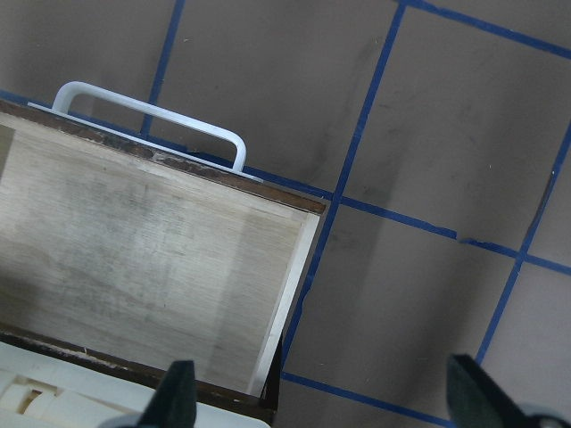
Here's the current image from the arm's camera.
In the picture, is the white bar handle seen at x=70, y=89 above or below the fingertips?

Above

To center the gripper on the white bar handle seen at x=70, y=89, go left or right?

Left

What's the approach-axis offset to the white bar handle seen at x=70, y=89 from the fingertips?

Approx. 8.0 inches

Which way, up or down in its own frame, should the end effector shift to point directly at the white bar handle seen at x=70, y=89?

Up

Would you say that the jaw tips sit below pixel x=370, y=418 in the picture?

No

